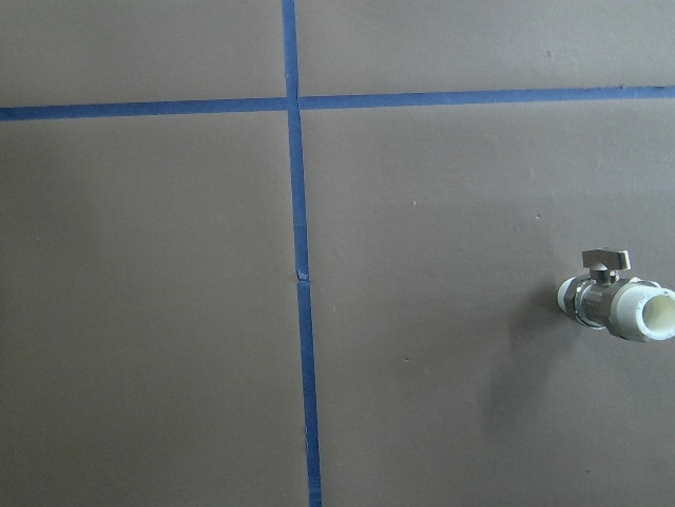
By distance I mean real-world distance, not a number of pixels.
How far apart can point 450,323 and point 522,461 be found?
12.7 centimetres

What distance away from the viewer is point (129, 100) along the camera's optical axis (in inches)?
14.70

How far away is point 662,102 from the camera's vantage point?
15.78 inches

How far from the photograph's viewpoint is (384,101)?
38.6 centimetres

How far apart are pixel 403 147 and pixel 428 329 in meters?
0.145

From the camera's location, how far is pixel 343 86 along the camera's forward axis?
384 millimetres

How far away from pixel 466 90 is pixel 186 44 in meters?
0.222

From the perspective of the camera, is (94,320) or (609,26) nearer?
(94,320)

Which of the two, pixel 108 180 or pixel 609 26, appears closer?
pixel 108 180

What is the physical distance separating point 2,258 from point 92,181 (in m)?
0.089

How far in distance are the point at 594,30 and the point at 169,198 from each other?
1.200ft

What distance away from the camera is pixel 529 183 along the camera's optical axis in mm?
394

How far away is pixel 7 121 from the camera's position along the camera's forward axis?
368 millimetres

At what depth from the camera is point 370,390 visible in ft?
1.271

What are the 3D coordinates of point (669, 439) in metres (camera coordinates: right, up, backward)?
(0.275, -0.153, -0.404)

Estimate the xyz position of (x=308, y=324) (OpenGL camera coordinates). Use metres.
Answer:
(-0.023, -0.054, -0.384)

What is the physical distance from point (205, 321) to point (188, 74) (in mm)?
190

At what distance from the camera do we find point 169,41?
1.229 feet

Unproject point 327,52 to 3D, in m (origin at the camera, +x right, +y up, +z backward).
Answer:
(-0.008, 0.159, -0.383)

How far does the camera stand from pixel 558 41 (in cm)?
39.4
